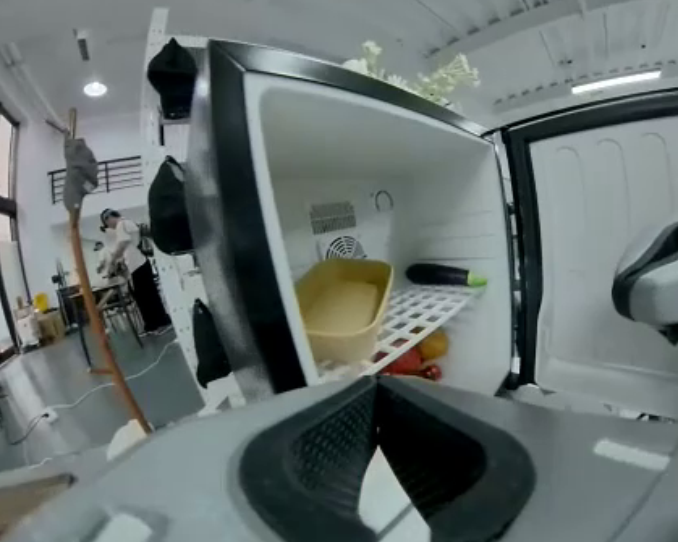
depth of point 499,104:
315.6 centimeters
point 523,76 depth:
229.4 centimeters
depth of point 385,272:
34.2 centimeters
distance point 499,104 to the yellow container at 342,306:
493.3 centimeters
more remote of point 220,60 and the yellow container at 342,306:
the yellow container at 342,306
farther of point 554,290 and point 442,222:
point 442,222
